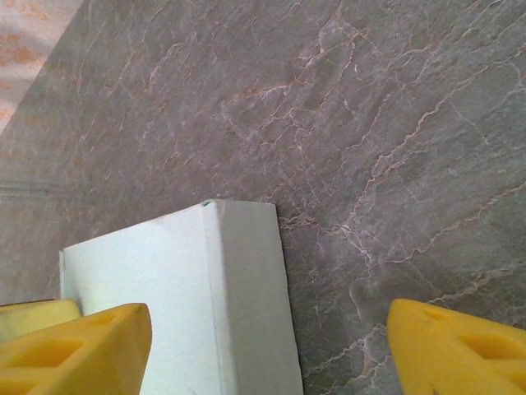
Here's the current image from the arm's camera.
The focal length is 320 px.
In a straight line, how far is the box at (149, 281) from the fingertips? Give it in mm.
From the end effector fingertips to the box at (149, 281) it is 76 mm.
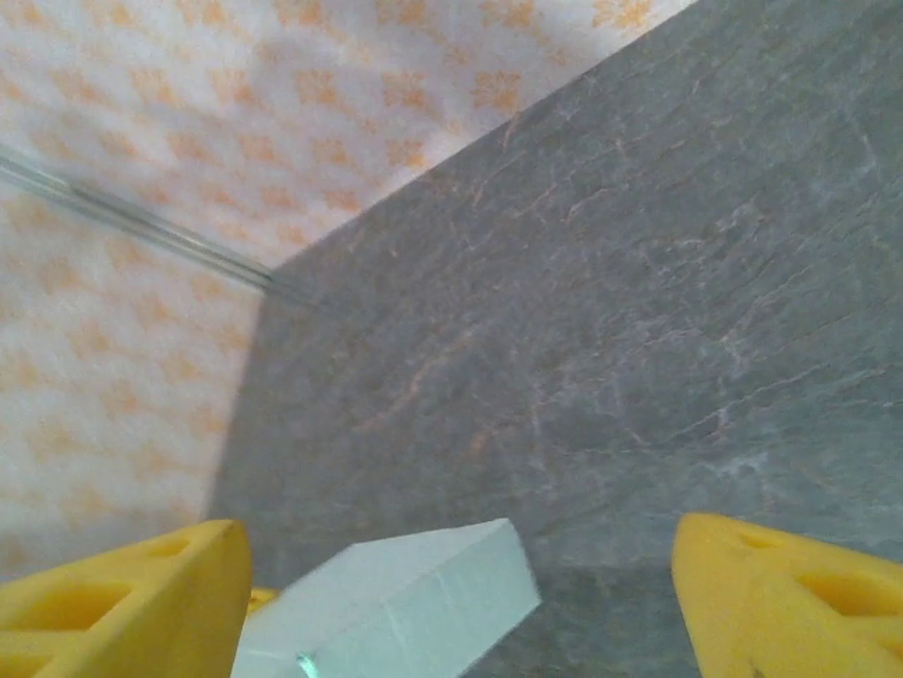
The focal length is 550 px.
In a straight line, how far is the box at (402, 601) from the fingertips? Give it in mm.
From the end effector fingertips to the box at (402, 601) it is 137 mm.
